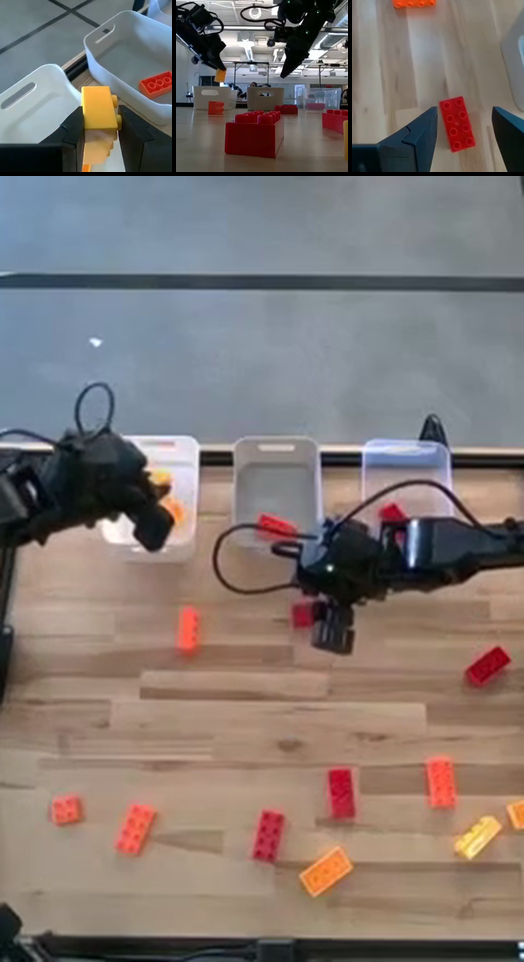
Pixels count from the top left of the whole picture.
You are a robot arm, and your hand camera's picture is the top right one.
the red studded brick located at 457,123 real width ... 3.1 cm.
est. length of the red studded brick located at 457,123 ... 6.5 cm.
